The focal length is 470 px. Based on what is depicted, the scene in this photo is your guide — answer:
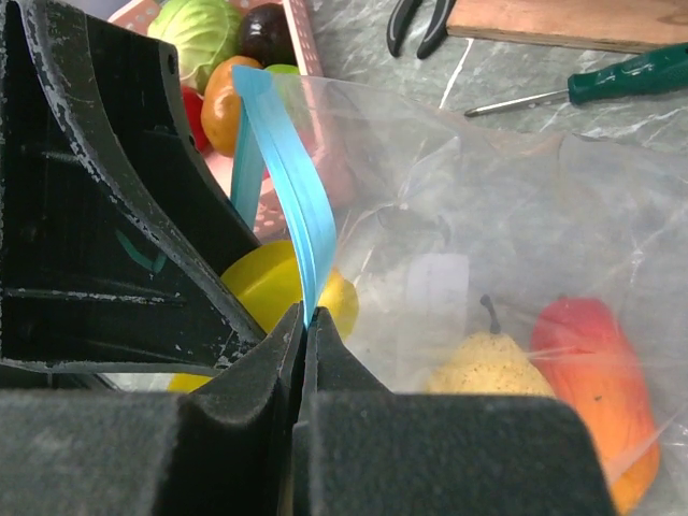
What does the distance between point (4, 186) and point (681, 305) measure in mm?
333

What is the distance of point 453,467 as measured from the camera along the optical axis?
3.0cm

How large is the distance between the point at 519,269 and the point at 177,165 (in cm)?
23.8

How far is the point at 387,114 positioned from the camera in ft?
1.28

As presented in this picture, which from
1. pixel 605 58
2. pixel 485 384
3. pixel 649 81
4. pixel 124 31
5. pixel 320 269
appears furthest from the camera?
pixel 605 58

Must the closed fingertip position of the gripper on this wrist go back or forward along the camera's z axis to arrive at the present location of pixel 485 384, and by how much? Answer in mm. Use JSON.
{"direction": "forward", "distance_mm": 83}

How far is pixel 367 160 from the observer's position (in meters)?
0.39

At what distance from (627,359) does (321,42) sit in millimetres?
381

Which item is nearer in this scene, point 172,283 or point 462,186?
point 172,283

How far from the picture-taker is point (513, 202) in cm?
33.9

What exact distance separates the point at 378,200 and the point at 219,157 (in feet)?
0.60

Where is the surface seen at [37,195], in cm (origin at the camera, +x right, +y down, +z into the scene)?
(-8.4, -1.7, 12.4)

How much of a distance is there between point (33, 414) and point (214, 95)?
0.43 metres

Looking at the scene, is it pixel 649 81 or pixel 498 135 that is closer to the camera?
pixel 649 81

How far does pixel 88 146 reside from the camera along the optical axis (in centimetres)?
11.6

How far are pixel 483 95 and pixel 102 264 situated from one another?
0.33 metres

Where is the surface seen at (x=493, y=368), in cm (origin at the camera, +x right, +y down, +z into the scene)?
(7.6, 5.6, 24.0)

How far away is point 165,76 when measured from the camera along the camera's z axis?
174 mm

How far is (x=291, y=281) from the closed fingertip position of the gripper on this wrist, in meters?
0.02

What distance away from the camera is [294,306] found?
0.14 m

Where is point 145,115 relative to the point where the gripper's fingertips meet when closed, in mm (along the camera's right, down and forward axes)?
(-64, -72, 24)

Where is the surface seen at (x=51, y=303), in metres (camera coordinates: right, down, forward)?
(-0.087, 0.014, 0.135)

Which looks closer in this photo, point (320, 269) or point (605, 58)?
point (320, 269)

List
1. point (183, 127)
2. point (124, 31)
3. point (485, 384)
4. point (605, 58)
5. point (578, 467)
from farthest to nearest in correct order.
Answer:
point (605, 58), point (485, 384), point (183, 127), point (124, 31), point (578, 467)

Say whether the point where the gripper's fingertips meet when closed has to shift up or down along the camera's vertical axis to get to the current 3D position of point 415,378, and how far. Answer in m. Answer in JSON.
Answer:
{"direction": "down", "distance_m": 0.066}

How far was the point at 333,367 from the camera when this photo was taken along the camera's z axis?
0.09 metres

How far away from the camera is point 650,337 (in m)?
0.28
